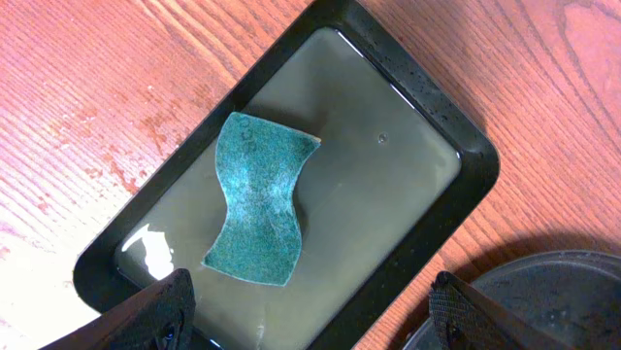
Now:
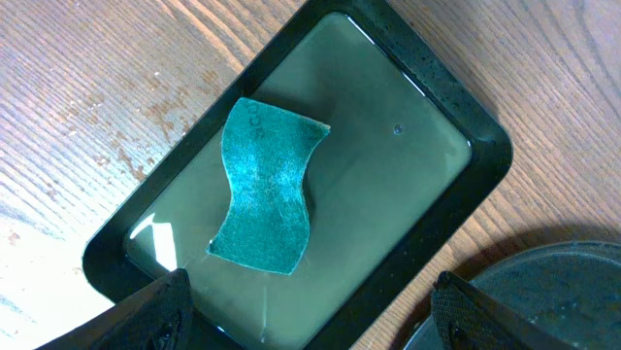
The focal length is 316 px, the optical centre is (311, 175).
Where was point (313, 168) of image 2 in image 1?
[304, 179]
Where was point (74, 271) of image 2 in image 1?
[64, 285]
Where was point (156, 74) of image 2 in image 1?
[149, 88]
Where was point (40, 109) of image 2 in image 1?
[32, 122]
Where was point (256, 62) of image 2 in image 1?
[248, 77]
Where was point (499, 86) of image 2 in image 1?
[486, 98]
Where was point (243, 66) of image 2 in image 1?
[235, 80]
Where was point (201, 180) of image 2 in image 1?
[193, 192]
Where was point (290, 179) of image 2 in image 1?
[282, 191]
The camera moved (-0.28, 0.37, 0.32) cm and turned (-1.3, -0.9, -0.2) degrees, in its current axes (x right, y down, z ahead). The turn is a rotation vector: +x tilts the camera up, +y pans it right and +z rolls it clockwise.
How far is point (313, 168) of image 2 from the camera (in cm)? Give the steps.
Match in image 1: (304, 179)
Lens distortion: small
Corrected for the turn = (304, 179) rotated by (1.3, 0.9, 0.2) degrees = (309, 172)
Shift in x = 309 - 313 = -4 px, too small to triangulate
Depth by eye ≈ 25.6 cm
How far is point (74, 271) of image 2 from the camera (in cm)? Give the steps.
Match in image 1: (64, 285)
Lens distortion: small
Corrected for the turn = (64, 285) rotated by (1.3, 0.9, 0.2) degrees = (73, 275)
Shift in y = 275 - 271 = 4 px, too small to triangulate
Depth by eye ≈ 24.1 cm
